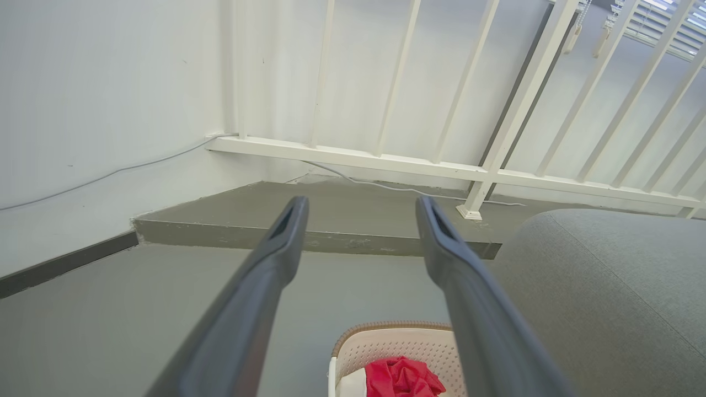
Any idea how far the surface at (359, 251) is from the surface at (482, 171) (cm)?
=> around 46.8 centimeters
For the log: distance between the surface at (98, 92) and the surface at (306, 131) (cm)?
=> around 58.2 centimeters
What is the direct line distance between the surface at (517, 96) and the surface at (401, 356) (cm)?
=> around 76.8 centimeters
Which sits closer to the camera, the surface at (359, 251) or the surface at (401, 356), in this frame?
=> the surface at (401, 356)
From where this photo was taken, how far away is the surface at (517, 96) (cm)?
=> around 78.8 centimeters
Can you tell how far the surface at (306, 131) is from the camera (cm)?
=> around 97.0 centimeters
Which is more close to camera, the surface at (98, 92) or the surface at (294, 184)?
=> the surface at (98, 92)
